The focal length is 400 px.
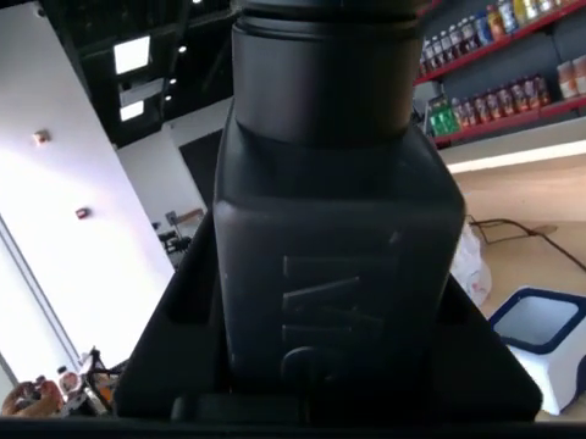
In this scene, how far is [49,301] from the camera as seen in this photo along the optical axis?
3163mm

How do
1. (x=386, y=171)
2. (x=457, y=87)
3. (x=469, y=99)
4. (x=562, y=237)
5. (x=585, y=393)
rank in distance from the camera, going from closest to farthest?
(x=386, y=171)
(x=585, y=393)
(x=562, y=237)
(x=469, y=99)
(x=457, y=87)

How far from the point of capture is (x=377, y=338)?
68mm

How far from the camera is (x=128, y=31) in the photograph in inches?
157.43

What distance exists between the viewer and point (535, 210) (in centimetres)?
79.0

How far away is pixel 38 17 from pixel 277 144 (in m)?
4.241

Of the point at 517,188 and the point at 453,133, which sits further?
the point at 453,133

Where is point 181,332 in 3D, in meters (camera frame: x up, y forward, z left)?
(-0.021, 0.074, 0.021)

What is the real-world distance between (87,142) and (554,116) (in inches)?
135.54

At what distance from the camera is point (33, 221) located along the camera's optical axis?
3.209 metres

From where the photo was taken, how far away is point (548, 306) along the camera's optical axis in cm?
43.5

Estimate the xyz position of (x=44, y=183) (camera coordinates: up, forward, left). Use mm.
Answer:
(300, 3276, 2087)

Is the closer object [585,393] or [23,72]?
[585,393]

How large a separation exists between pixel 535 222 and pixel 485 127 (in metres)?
1.624

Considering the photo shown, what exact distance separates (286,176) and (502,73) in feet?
9.240

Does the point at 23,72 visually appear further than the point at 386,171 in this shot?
Yes

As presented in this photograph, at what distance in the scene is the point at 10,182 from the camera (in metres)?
3.179

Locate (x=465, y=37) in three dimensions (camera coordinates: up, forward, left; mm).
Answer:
(1055, 2367, -997)

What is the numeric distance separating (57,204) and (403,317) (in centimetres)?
380.5

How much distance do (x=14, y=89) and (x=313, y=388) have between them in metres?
4.122

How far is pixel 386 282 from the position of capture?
0.203ft

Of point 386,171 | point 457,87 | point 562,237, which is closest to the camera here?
point 386,171

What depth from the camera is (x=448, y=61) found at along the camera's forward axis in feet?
8.371
